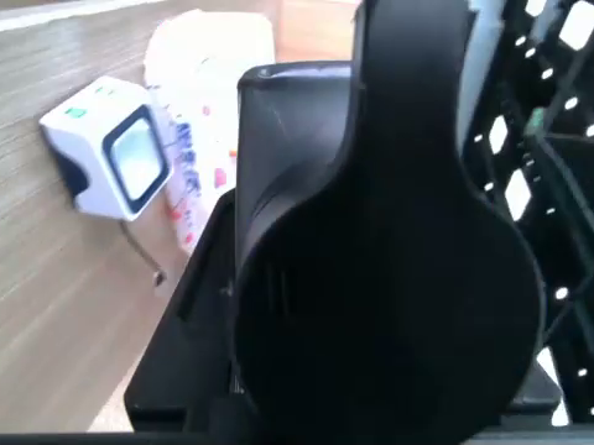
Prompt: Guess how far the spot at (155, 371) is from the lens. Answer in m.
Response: That's 0.070m.

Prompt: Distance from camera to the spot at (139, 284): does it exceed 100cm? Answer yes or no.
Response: no

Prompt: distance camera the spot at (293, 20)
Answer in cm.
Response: Estimated at 91.5cm.

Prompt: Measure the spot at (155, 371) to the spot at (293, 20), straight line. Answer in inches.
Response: Straight line: 38.4in.

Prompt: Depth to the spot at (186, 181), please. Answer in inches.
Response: About 21.3in from the camera.

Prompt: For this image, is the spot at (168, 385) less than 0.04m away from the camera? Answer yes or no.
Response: no

